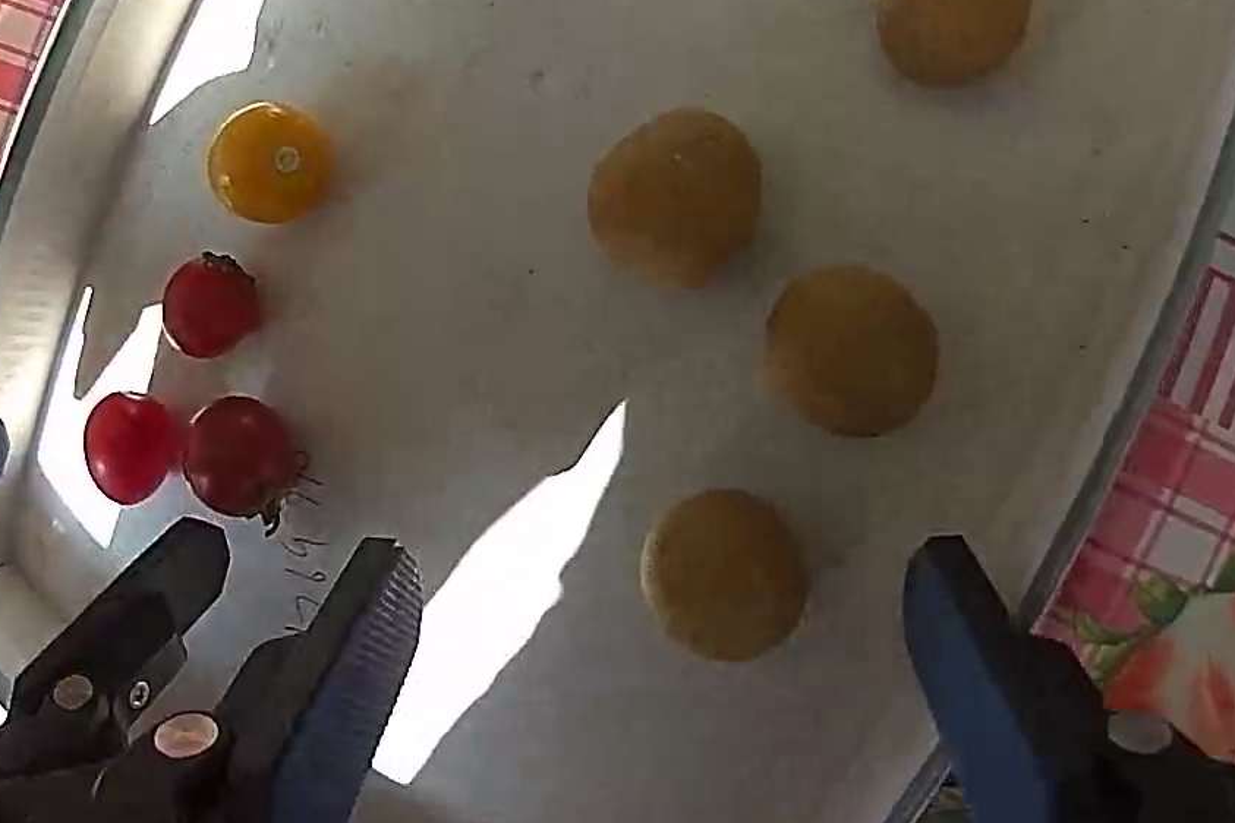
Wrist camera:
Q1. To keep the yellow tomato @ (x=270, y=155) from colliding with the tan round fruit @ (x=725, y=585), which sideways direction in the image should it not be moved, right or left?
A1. right

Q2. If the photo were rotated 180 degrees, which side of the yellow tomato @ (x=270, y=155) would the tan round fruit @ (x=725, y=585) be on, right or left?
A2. left

